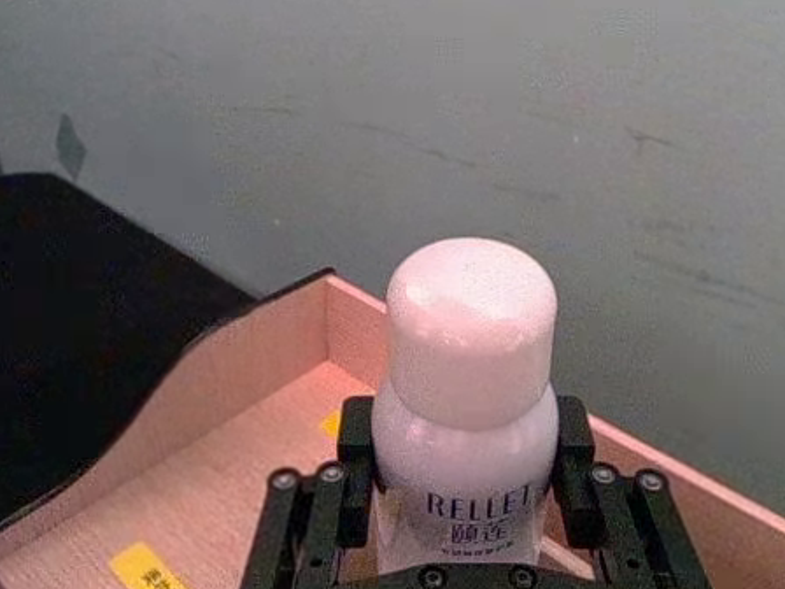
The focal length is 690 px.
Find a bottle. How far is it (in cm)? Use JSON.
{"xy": [463, 411], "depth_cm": 13.1}
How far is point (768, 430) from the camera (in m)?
0.33
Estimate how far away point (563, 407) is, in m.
0.15
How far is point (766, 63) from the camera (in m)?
0.28
